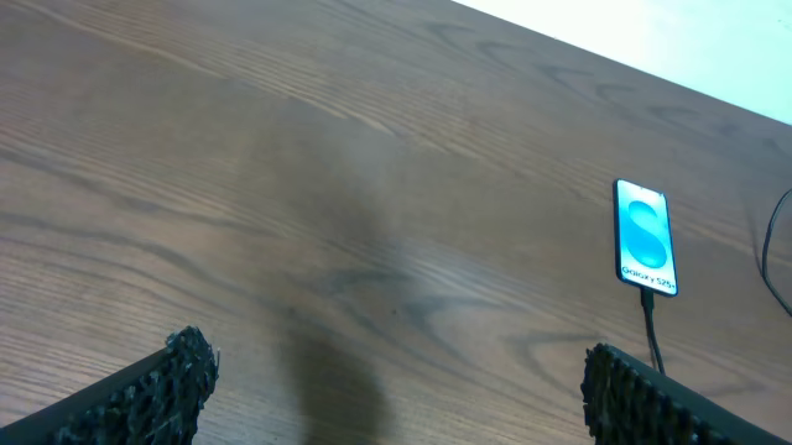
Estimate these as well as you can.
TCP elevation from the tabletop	275 millimetres
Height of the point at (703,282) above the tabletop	0 millimetres
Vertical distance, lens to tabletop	372 millimetres
